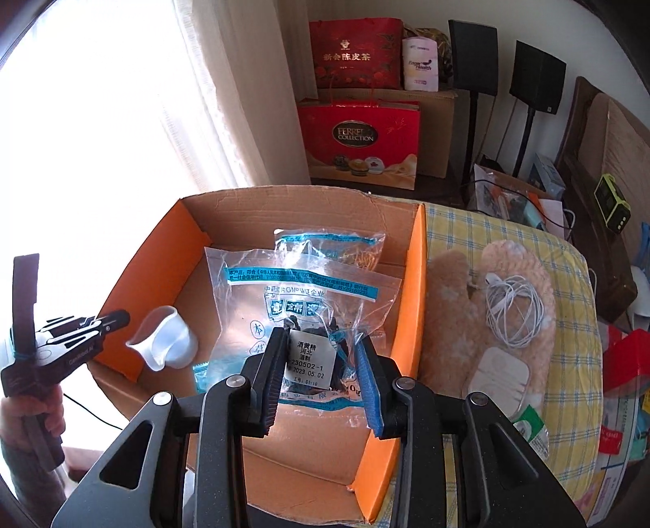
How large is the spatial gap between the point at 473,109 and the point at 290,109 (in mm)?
594

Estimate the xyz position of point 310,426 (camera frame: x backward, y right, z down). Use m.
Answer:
(-0.188, -0.008, 0.138)

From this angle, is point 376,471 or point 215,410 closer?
point 215,410

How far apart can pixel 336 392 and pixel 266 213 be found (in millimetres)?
223

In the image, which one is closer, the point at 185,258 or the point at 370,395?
the point at 370,395

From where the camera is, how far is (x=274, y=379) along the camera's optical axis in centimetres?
8.5

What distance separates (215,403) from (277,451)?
0.538ft

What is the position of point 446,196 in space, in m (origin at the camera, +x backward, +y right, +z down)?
(-0.610, 0.353, -0.202)

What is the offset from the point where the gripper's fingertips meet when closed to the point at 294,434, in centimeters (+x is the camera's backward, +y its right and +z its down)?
(-5.5, -2.3, 10.9)

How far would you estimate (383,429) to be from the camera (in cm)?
6.3

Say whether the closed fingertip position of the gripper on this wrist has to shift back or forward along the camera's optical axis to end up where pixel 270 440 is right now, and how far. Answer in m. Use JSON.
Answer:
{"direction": "forward", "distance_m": 0.054}

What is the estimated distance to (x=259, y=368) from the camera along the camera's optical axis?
0.087 metres

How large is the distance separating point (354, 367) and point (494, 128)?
104.5 centimetres

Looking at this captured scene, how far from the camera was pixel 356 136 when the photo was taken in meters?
0.565

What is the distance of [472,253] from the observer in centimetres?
27.5

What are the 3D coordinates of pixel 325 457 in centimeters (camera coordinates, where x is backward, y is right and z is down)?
(-16.8, 0.5, 16.1)

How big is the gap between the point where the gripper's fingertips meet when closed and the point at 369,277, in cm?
4.6

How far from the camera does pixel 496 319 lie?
0.631ft

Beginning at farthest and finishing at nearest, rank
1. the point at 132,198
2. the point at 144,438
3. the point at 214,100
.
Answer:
the point at 132,198 > the point at 214,100 > the point at 144,438

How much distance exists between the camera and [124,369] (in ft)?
0.683

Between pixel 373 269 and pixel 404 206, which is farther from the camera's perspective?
pixel 373 269

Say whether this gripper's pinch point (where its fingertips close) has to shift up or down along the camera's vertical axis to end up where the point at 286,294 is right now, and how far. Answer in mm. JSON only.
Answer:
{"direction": "up", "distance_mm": 23}

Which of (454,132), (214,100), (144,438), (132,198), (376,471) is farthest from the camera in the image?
(454,132)

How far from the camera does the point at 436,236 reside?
0.299 meters

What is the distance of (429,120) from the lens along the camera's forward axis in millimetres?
530

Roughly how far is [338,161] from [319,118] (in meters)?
0.136

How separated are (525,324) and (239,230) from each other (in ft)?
1.151
